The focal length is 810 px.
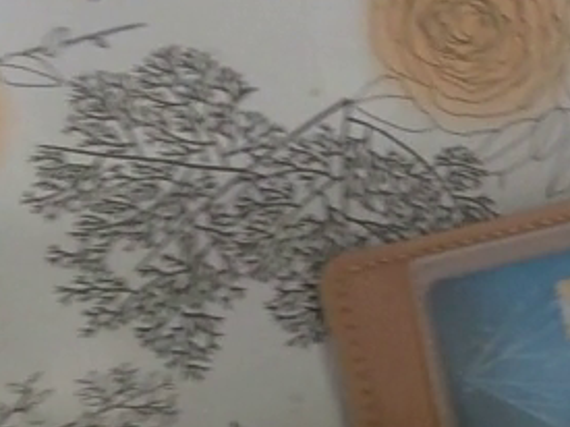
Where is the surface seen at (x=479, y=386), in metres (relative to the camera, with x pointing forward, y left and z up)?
(0.146, -0.036, -0.032)

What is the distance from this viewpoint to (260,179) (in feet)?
0.494

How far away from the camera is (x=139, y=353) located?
0.473 feet

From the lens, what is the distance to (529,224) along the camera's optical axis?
0.499 ft

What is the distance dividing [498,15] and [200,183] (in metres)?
0.066

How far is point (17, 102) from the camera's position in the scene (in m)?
0.150

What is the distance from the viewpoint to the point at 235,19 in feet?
0.509

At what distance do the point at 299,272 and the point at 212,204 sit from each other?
20mm

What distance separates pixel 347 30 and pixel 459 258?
4.8 centimetres

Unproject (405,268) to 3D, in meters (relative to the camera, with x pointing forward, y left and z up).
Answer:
(0.149, -0.022, -0.010)

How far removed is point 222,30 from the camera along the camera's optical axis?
15.5cm

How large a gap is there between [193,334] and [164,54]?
5.2cm

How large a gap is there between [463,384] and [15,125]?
9.5cm

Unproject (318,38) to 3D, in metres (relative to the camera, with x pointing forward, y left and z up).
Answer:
(0.156, -0.006, 0.033)

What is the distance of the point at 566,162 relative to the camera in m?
0.156

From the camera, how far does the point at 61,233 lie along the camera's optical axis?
146mm

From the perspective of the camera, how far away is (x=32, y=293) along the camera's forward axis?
14.4 centimetres

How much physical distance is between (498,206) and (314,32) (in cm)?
4.8
